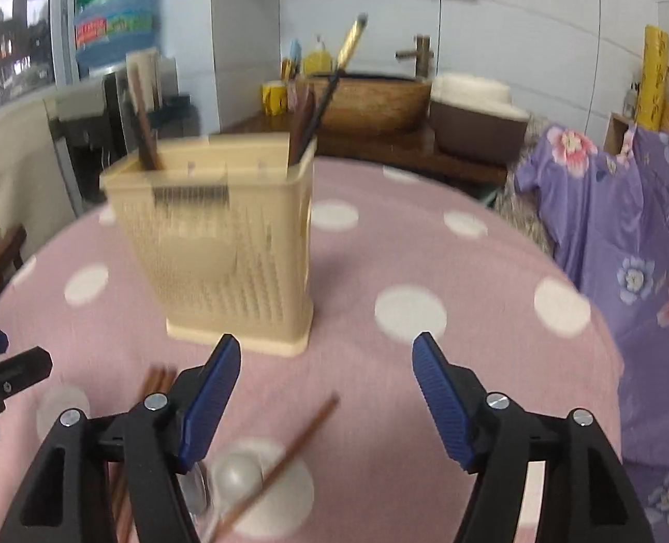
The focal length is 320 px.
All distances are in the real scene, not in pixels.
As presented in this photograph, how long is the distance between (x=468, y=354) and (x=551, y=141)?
62.0cm

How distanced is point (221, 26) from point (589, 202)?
107.4cm

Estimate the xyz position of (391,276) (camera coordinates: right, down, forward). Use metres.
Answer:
(0.061, 0.005, 0.338)

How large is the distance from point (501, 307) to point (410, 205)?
0.722 feet

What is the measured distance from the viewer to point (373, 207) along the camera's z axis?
0.455 meters

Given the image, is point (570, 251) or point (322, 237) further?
point (570, 251)

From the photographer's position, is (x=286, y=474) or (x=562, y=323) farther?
(x=562, y=323)

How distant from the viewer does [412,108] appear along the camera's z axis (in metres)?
0.713

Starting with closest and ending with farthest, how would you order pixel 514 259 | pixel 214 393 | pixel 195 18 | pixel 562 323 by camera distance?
pixel 214 393 → pixel 562 323 → pixel 514 259 → pixel 195 18

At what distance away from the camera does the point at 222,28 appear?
690mm

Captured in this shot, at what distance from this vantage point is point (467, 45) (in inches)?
31.67

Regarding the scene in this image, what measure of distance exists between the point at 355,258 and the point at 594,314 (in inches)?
11.46

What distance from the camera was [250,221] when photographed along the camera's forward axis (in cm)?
17.6

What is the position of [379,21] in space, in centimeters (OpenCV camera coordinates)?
(16.3, -86.1, 84.3)

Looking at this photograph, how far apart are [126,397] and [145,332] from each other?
75 mm

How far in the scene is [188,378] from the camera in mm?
86

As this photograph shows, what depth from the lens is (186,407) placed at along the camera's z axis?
0.242 ft

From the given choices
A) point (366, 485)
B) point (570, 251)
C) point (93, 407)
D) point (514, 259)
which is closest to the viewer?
point (366, 485)

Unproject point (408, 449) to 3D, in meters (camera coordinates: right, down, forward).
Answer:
(0.052, 0.125, 0.194)

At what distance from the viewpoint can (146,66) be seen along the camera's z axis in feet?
1.861

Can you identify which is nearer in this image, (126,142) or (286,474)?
(286,474)

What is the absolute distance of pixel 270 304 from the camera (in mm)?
225

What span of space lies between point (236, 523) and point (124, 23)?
1.051 meters
